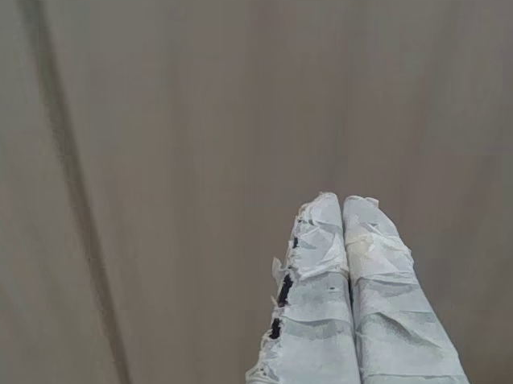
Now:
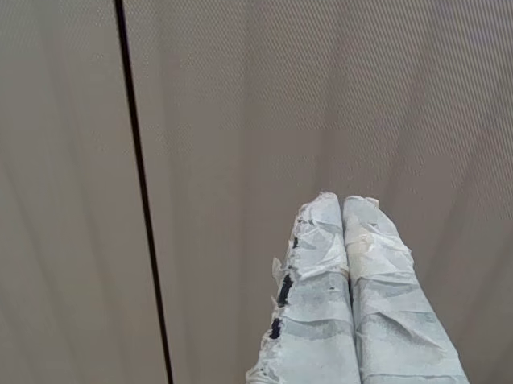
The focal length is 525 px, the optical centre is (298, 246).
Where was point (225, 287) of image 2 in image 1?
[173, 290]
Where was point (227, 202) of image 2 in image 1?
[164, 203]
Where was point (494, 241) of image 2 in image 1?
[438, 242]
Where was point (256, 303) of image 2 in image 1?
[205, 306]
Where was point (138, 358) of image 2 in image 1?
[94, 362]
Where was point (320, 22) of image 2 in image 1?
[238, 19]
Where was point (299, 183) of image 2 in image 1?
[234, 184]
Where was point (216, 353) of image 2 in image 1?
[171, 357]
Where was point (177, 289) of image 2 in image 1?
[124, 292]
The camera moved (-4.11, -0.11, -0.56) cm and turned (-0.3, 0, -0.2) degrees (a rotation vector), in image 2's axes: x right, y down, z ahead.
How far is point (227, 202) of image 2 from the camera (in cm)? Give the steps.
In image 1: (164, 203)
Lens distortion: small
With the camera's turn undone = (164, 203) rotated by (0.3, 0, 0.2) degrees = (164, 200)
Disparity in x = 164 - 227 = -63 px
Pixels from centre = 164 - 298 = -134 px
Depth = (focal length * move right - pixels from centre * move ahead) / disparity = (525 * (-4.11) - (-134) * (-0.56)) / (-63) = (-2157.75 - 75.04) / (-63) = -2232.79 / (-63) = 35.4 cm
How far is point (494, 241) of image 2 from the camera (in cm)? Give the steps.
In image 1: (438, 242)
Lens distortion: small
With the camera's turn undone = (438, 242) rotated by (0.3, 0, 0.2) degrees = (438, 240)
Disparity in x = 438 - 494 = -56 px
Pixels from centre = 438 - 298 = 140 px
Depth = (focal length * move right - pixels from centre * move ahead) / disparity = (525 * (-4.11) - 140 * (-0.56)) / (-56) = (-2157.75 - (-78.4)) / (-56) = -2079.35 / (-56) = 37.1 cm
